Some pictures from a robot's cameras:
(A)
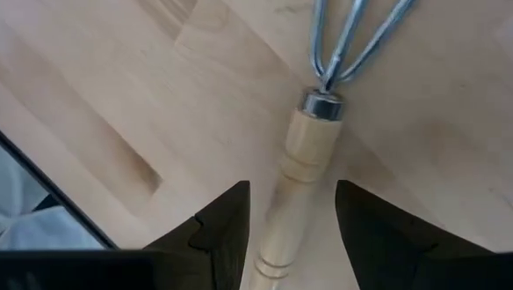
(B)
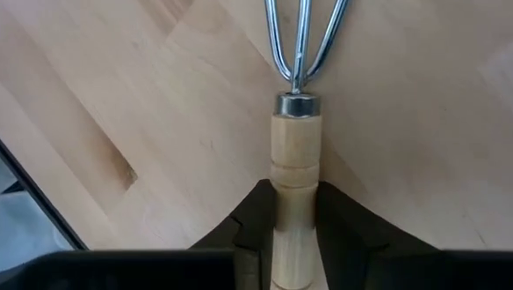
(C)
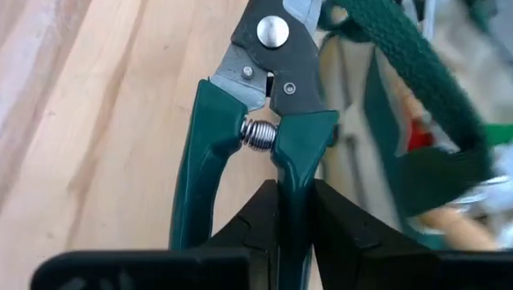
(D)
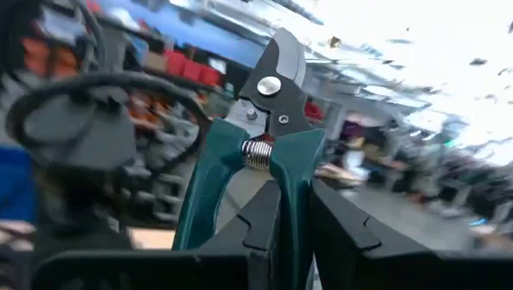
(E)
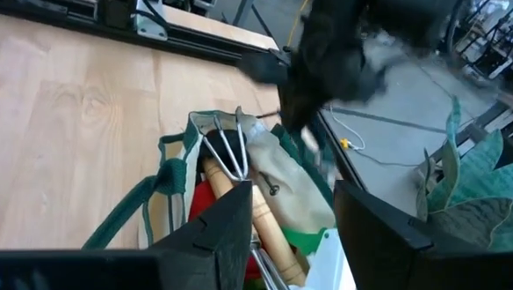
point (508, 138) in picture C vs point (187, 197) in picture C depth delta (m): 0.06
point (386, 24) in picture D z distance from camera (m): 4.27
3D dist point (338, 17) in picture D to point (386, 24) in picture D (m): 0.75
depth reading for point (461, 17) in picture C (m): 0.20
